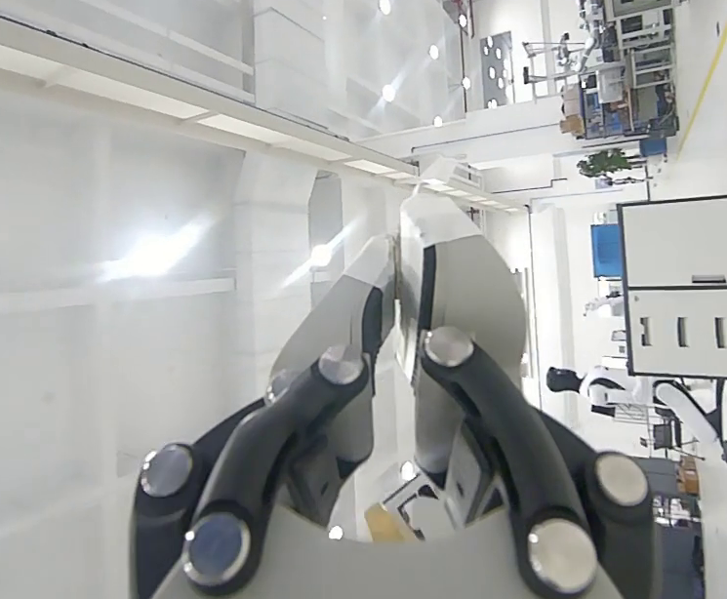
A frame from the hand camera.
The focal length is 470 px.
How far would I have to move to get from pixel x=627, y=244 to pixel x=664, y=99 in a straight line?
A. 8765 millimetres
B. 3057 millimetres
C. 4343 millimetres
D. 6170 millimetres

C

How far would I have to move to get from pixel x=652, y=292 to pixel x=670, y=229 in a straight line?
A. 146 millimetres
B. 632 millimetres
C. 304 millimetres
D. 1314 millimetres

C

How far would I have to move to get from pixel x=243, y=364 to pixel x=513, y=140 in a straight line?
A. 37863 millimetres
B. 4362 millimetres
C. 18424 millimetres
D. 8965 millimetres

B

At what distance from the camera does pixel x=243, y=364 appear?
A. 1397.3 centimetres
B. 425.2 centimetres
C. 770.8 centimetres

B

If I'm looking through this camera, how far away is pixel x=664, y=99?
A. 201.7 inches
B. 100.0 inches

A

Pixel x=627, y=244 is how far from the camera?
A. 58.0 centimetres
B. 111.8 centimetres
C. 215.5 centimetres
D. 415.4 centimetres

C

